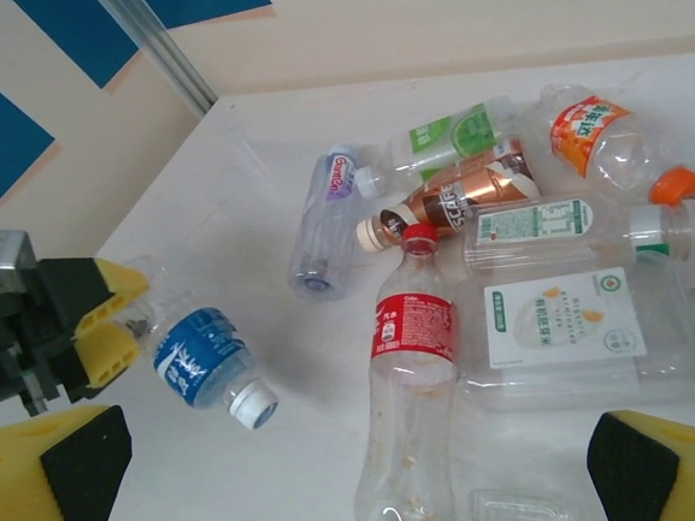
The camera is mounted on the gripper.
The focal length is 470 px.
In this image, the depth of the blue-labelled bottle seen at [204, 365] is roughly 13 inches.
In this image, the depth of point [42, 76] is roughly 26 inches.
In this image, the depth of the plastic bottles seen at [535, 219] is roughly 13 inches.
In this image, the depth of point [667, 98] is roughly 16 inches.
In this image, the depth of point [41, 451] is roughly 3 inches.
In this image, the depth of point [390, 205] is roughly 18 inches.
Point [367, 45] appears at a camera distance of 24 inches.
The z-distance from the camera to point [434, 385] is 12 inches.
